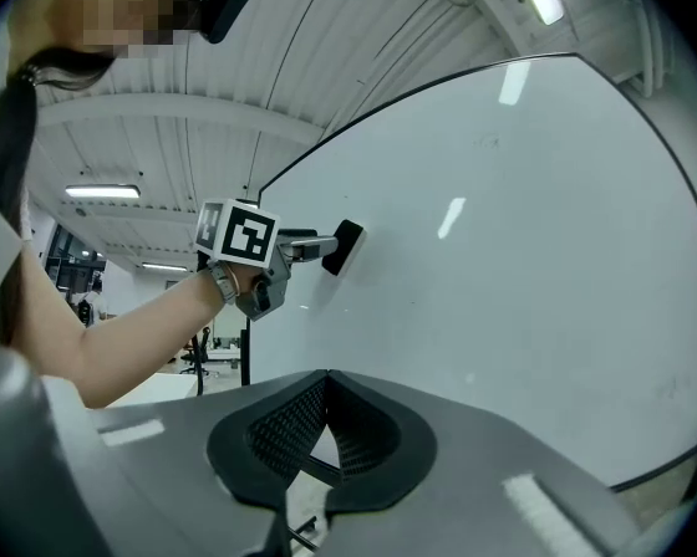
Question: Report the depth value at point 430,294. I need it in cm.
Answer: 28.6 centimeters

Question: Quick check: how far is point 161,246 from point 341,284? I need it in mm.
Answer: 4855 millimeters

